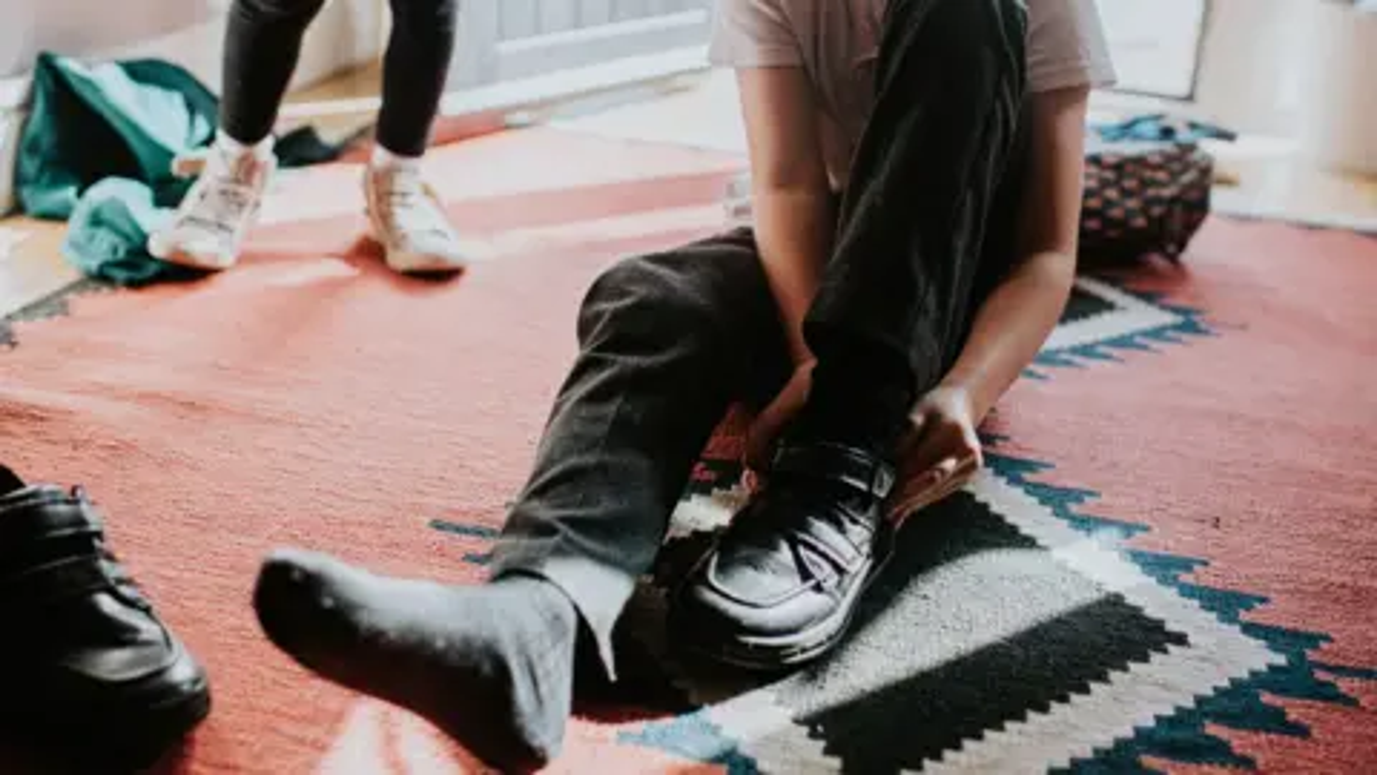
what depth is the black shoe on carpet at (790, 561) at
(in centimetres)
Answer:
That's 147.8cm.
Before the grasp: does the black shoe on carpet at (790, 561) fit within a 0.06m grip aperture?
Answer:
nope
